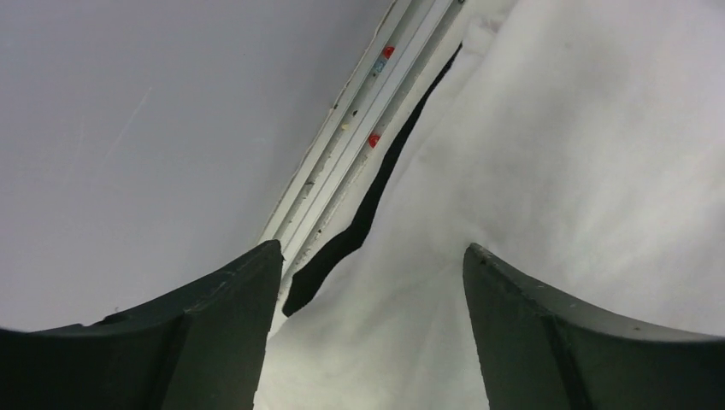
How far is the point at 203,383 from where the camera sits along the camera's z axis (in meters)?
0.083

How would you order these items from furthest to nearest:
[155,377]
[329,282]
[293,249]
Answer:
[293,249] → [329,282] → [155,377]

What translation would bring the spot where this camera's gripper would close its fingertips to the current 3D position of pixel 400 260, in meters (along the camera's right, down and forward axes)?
(0.015, 0.008, 0.029)

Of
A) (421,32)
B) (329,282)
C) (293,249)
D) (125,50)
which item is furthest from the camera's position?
(293,249)

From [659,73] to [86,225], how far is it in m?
0.266

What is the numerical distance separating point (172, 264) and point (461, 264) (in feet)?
0.624

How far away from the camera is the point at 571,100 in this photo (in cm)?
15.4

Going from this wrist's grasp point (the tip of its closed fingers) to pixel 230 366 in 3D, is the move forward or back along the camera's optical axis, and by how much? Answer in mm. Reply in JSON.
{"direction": "back", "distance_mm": 51}

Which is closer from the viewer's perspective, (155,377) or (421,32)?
(155,377)

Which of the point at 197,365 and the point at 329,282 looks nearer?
the point at 197,365

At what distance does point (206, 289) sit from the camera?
9.4 cm

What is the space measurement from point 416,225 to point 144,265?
0.171 metres

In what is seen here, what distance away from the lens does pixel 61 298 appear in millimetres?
192

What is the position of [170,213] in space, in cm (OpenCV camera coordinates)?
(-11.7, 0.5, 21.7)

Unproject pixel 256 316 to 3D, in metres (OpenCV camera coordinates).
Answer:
(-0.036, 0.036, 0.117)

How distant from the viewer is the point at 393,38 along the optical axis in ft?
0.797

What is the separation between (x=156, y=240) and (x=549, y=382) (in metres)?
0.220

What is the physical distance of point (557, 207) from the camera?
0.161m

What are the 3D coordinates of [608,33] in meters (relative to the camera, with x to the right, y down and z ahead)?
(0.097, -0.070, 0.148)

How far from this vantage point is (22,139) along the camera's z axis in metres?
0.135

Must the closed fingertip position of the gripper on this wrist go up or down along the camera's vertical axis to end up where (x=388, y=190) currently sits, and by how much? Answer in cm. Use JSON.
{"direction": "up", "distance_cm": 2.7}

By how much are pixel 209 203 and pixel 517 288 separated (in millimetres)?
203

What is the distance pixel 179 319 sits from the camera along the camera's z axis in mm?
74

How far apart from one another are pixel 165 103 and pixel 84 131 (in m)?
0.035

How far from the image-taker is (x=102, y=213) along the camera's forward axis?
181 mm

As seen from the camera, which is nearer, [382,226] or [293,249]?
[382,226]

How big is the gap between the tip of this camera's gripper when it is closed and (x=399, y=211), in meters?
0.036
